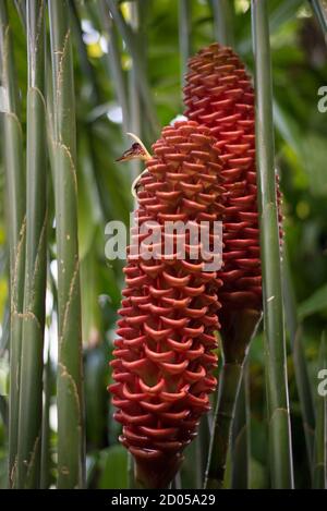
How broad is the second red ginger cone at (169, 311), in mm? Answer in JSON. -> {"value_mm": 62}
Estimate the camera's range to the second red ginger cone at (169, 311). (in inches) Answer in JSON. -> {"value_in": 26.2}
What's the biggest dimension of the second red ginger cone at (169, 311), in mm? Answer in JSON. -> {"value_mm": 245}
